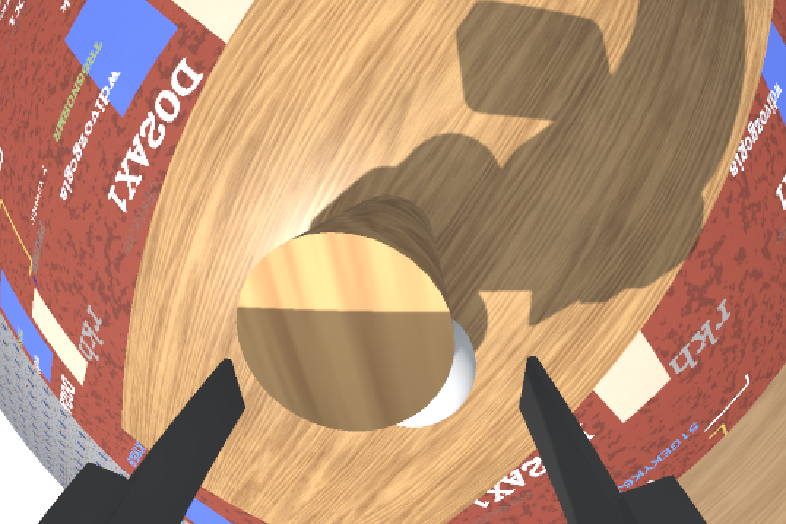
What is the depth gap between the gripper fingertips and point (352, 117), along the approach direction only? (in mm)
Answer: About 47 mm
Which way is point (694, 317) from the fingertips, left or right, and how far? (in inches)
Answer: Right by 7 in
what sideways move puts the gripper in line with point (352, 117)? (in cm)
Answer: Left by 1 cm
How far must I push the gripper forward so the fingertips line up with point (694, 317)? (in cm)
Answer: About 4 cm
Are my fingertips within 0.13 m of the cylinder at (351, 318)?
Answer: Yes
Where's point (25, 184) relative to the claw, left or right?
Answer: Left
